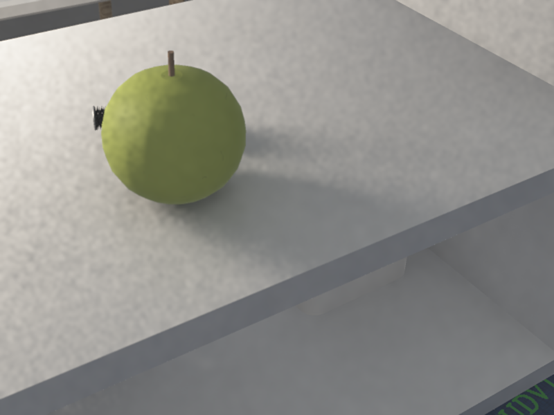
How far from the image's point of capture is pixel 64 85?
0.427 meters

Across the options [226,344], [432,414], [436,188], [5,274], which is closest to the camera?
[5,274]

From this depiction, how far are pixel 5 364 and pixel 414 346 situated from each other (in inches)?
11.66

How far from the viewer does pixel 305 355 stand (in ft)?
1.638

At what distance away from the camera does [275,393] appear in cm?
47.5

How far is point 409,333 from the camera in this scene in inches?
20.37

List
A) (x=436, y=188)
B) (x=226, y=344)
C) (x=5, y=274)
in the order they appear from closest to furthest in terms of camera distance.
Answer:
(x=5, y=274) < (x=436, y=188) < (x=226, y=344)

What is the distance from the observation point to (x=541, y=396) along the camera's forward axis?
0.501 metres

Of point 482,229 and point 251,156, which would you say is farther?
point 482,229

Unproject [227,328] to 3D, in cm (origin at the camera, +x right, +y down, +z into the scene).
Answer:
(-1.9, 4.6, 30.7)

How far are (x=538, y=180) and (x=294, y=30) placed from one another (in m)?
0.183

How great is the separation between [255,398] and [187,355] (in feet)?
0.174

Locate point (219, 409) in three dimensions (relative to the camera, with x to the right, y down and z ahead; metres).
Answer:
(-0.033, 0.115, 0.464)

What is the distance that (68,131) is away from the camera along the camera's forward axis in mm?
391

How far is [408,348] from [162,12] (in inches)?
10.16

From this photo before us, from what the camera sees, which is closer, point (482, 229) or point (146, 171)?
point (146, 171)

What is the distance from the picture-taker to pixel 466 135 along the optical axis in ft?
1.314

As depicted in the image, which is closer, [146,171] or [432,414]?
[146,171]

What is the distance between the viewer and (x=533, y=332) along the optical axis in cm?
52.0

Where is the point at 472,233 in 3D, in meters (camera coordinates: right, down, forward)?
(0.129, 0.017, 0.540)

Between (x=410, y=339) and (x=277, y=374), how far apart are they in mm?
89

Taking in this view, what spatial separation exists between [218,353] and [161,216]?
180mm

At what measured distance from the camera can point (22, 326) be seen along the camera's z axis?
287 mm
